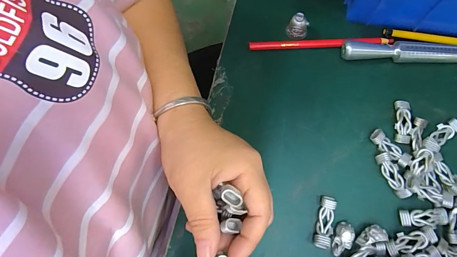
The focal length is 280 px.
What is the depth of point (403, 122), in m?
0.29
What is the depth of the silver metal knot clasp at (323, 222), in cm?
27.0
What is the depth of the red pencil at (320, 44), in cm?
32.7
